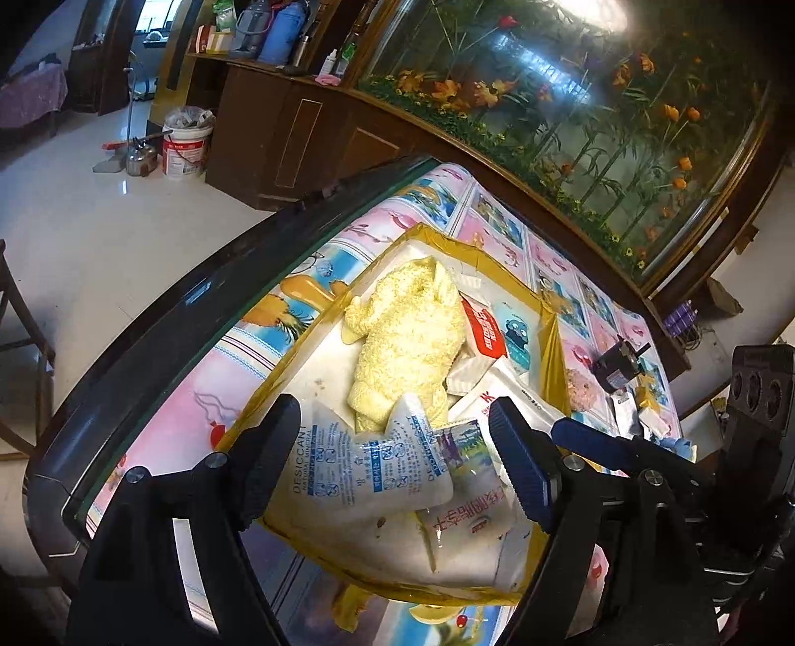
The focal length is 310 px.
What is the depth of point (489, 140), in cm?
115.2
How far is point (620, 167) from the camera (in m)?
1.01
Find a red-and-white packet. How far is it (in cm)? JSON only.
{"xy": [485, 333], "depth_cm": 23.5}
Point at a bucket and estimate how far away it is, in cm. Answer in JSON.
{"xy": [186, 149], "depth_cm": 117.8}
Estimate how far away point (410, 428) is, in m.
0.16
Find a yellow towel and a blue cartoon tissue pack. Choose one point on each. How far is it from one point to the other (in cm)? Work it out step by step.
Yellow towel: at (408, 338), depth ≈ 18.3 cm
Blue cartoon tissue pack: at (518, 340), depth ≈ 28.2 cm
Difference across the image ≈ 11.4 cm
Depth difference = 28.2 - 18.3 = 9.9 cm
Straight-line distance = sqrt(difference across the image^2 + depth difference^2) = sqrt(11.4^2 + 9.9^2) = 15.1 cm
